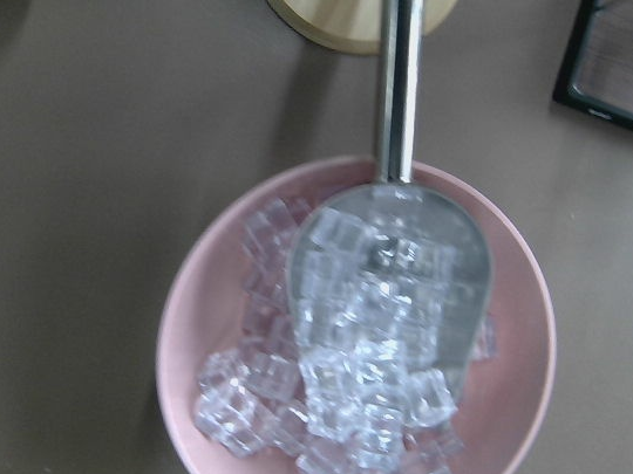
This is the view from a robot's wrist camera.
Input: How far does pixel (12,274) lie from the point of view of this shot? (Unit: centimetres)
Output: 32.8 cm.
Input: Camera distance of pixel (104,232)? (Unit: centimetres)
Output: 33.7 cm.
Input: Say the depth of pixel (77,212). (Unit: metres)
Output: 0.334 m.
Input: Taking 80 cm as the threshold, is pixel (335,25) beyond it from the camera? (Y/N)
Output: N.
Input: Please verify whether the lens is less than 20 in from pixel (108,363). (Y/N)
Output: Y.
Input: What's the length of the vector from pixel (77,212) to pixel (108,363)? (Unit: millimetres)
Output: 96 mm.
